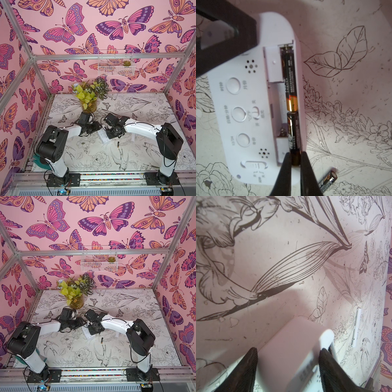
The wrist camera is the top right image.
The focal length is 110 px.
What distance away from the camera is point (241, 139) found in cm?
10.0

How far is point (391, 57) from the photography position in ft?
0.36

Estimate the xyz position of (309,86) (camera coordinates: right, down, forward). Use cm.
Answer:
(1.8, -1.2, 12.7)

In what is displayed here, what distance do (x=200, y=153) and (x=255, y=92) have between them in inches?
6.51

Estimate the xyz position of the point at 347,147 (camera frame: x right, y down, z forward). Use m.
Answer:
(0.066, 0.056, 0.137)

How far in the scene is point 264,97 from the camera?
0.287 ft

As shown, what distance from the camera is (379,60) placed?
111mm

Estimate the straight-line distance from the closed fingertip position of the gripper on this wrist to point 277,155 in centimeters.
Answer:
1.7

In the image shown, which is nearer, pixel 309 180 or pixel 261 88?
pixel 309 180

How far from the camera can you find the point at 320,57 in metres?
0.12

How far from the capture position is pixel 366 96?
0.12 meters

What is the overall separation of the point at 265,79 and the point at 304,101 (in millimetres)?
61

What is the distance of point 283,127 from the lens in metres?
0.10

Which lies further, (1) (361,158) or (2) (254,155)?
(1) (361,158)

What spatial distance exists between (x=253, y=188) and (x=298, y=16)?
8.95 inches

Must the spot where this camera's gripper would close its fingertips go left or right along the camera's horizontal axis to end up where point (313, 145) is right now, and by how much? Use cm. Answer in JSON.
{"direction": "right", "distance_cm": 2.4}

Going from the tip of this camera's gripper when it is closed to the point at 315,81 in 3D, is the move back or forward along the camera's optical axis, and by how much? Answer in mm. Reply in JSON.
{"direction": "forward", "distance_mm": 29}

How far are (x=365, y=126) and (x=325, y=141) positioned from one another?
5.0 cm

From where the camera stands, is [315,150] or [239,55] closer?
[239,55]

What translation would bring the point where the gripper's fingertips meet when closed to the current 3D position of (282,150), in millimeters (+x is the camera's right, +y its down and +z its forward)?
(-12, -6, 3)

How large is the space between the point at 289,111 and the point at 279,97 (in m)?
0.02

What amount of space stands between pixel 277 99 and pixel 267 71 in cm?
2.6

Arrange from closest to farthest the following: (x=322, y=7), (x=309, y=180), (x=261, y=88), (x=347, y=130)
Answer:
1. (x=309, y=180)
2. (x=261, y=88)
3. (x=322, y=7)
4. (x=347, y=130)

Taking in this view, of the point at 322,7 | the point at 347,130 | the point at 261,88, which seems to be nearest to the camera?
the point at 261,88

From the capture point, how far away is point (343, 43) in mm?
113

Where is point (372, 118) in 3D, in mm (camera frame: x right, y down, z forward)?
(89, 22, 125)

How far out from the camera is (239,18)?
0.206ft
